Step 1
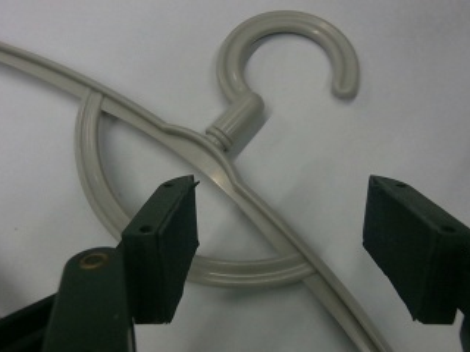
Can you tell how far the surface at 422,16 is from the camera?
6.1 in
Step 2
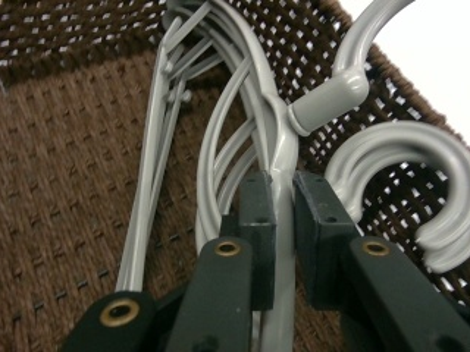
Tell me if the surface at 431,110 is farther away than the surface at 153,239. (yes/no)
no
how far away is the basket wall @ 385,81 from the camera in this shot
6.4 in
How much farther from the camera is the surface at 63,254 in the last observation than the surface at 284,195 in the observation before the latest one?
2.7 in
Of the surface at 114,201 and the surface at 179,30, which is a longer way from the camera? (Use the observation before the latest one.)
the surface at 179,30
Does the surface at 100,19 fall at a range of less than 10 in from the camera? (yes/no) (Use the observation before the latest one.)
yes
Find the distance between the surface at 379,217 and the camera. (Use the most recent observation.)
8.1 in
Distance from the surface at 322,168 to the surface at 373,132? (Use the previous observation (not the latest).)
1.1 in
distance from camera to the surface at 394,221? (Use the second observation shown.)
7.7 in
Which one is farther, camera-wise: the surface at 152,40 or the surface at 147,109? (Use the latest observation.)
the surface at 152,40
